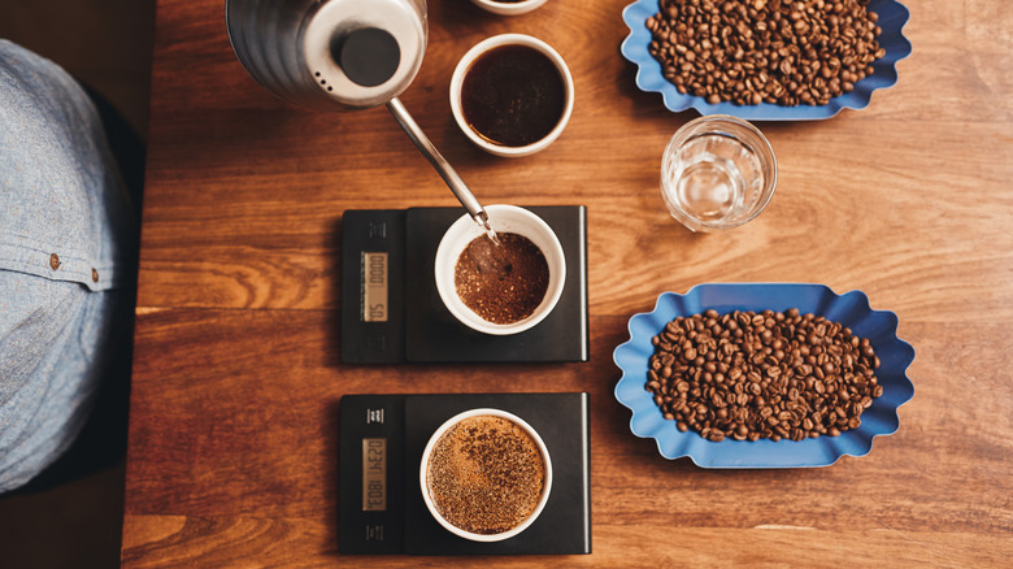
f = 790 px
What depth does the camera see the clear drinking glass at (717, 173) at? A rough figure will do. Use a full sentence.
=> Measured from the camera, the clear drinking glass at (717, 173) is 25 inches away.
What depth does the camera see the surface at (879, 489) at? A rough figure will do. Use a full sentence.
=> Measured from the camera, the surface at (879, 489) is 23 inches away.
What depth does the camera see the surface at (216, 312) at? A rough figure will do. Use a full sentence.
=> Measured from the camera, the surface at (216, 312) is 24 inches away.
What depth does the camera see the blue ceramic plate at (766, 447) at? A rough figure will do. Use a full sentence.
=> Measured from the camera, the blue ceramic plate at (766, 447) is 23 inches away.
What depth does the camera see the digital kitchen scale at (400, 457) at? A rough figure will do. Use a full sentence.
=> Measured from the camera, the digital kitchen scale at (400, 457) is 23 inches away.
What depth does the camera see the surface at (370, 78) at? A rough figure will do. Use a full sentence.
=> Measured from the camera, the surface at (370, 78) is 18 inches away.
